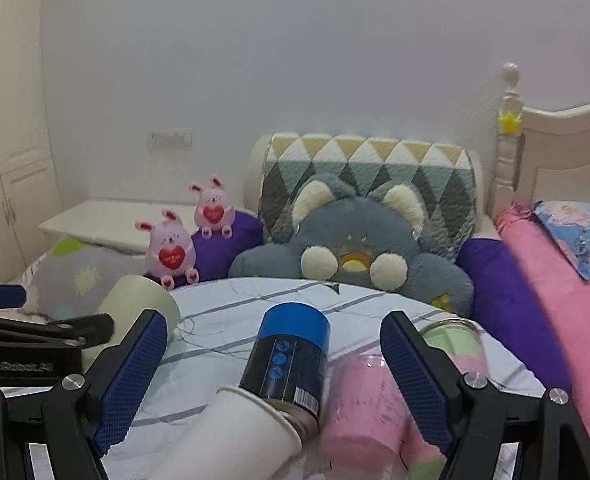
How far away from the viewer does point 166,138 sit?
1.281 meters

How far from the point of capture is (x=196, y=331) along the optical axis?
13.25 inches

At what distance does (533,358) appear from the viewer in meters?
0.440

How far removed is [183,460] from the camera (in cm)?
15.5

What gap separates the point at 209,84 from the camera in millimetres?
1124

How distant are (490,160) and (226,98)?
98.3 cm

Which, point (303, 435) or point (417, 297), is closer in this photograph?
point (303, 435)

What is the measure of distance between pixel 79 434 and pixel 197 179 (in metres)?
1.362

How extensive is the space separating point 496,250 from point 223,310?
2.439 feet

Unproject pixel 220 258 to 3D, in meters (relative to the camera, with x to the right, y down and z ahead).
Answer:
(-0.186, 0.046, 0.807)

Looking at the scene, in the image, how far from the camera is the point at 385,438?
0.581 ft

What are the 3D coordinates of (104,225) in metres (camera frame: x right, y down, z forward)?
(-0.814, -0.057, 1.239)

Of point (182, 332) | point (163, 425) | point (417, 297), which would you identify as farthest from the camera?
point (417, 297)

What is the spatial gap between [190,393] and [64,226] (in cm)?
138.0

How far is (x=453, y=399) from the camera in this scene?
0.072m

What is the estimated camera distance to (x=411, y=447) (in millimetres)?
177

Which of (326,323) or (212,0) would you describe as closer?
(326,323)

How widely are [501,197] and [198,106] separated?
3.850ft

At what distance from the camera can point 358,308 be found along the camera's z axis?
0.375 m

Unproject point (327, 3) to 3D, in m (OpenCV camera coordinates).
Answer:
(0.123, -0.774, 0.880)

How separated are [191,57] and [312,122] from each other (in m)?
0.547

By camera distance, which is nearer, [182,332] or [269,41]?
[182,332]

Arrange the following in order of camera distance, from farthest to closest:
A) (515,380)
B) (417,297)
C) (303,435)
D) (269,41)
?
(269,41) > (417,297) > (515,380) > (303,435)
